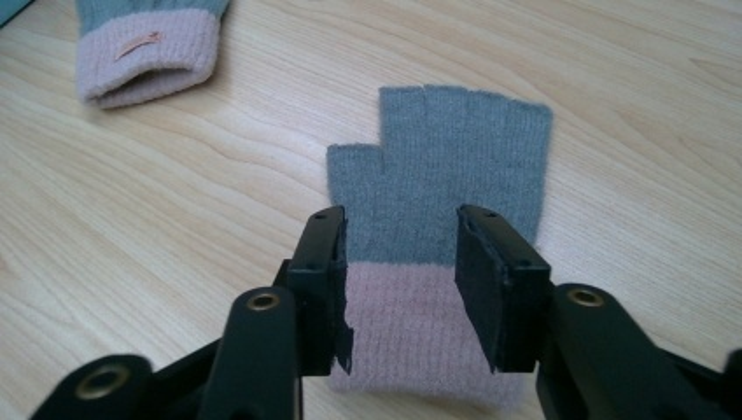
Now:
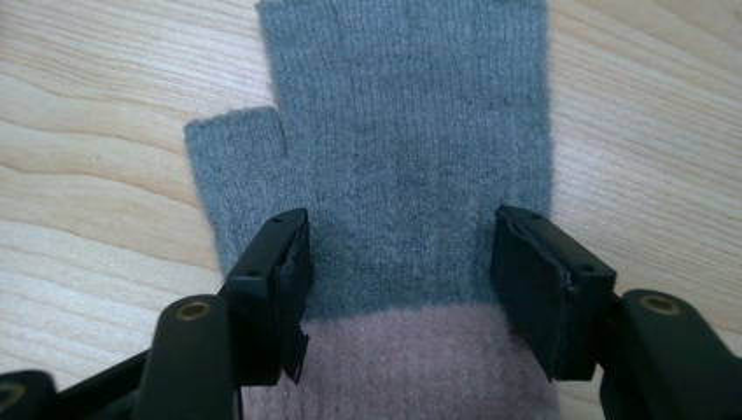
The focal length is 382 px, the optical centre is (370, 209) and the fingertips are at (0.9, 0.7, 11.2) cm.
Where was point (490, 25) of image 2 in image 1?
[516, 120]
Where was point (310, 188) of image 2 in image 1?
[395, 193]
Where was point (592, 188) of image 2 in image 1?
[569, 226]
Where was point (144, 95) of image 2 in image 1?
[303, 127]
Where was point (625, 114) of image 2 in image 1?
[598, 187]
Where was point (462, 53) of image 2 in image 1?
[497, 133]
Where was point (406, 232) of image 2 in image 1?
[449, 222]
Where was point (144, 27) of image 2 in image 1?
[310, 90]
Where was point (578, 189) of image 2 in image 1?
[560, 226]
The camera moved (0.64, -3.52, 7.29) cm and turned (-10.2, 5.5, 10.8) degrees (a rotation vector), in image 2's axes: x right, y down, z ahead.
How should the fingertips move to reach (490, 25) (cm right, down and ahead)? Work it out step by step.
Same point in image 1: (516, 120)
Lens distortion: small
With the camera's turn undone = (516, 120) rotated by (10.2, -5.5, -10.8) degrees = (457, 25)
Disparity in x = 457 - 490 = -33 px
Pixels from centre = 457 - 370 = 87 px
Depth = (focal length * move right - pixels from centre * move ahead) / disparity = (382 * 0.64 - 87 * 7.29) / (-33) = (244.48 - 634.23) / (-33) = -389.75 / (-33) = 11.8 cm
Right of the camera = (x - centre x) * depth / focal length = (490 - 370) * 11.8 / 382 = 3.7 cm
Down from the camera = (y - centre y) * depth / focal length = (25 - 209) * 11.8 / 382 = -5.7 cm
From the fingertips = (right, down, depth) - fingertips = (3.7, -5.7, 11.8) - (0.9, 0.7, 11.2) = (2.8, -6.4, 0.6) cm
Between the fingers? no
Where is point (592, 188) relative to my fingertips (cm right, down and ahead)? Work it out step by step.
Same point in image 1: (569, 226)
Lens distortion: small
With the camera's turn undone = (569, 226) rotated by (10.2, -5.5, -10.8) degrees = (521, 125)
Disparity in x = 521 - 592 = -71 px
Pixels from centre = 521 - 370 = 151 px
Depth = (focal length * move right - pixels from centre * move ahead) / disparity = (382 * 0.64 - 151 * 7.29) / (-71) = (244.48 - 1100.79) / (-71) = -856.31 / (-71) = 12.1 cm
Right of the camera = (x - centre x) * depth / focal length = (592 - 370) * 12.1 / 382 = 7.0 cm
Down from the camera = (y - centre y) * depth / focal length = (188 - 209) * 12.1 / 382 = -0.7 cm
From the fingertips = (right, down, depth) - fingertips = (7.0, -0.7, 12.1) - (0.9, 0.7, 11.2) = (6.1, -1.4, 0.9) cm
Between the fingers? no
